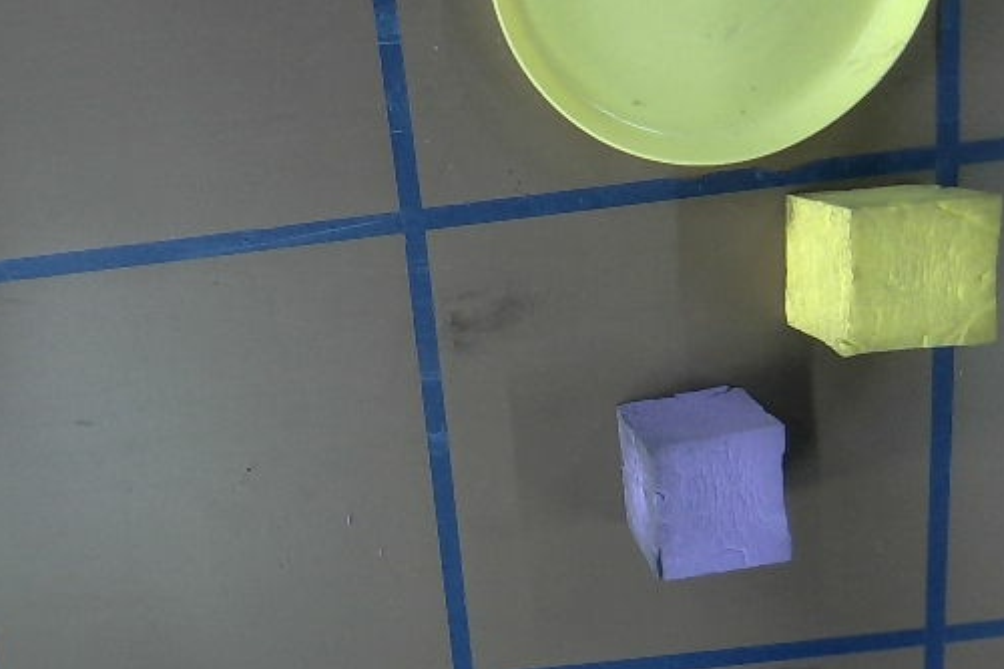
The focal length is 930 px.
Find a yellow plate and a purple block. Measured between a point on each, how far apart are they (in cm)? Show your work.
Yellow plate: pixel (701, 15), depth ≈ 39.2 cm
Purple block: pixel (701, 453), depth ≈ 38.3 cm
Gap in the image plane ≈ 18.4 cm
Depth gap = 39.2 - 38.3 = 0.9 cm
Distance = √(gap in the image plane² + depth gap²) = √(18.4² + 0.9²) = 18.4 cm
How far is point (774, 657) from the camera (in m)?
0.473
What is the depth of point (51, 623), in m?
0.471
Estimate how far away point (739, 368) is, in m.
0.433
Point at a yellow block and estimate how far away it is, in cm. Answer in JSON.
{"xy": [890, 266], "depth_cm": 36.1}
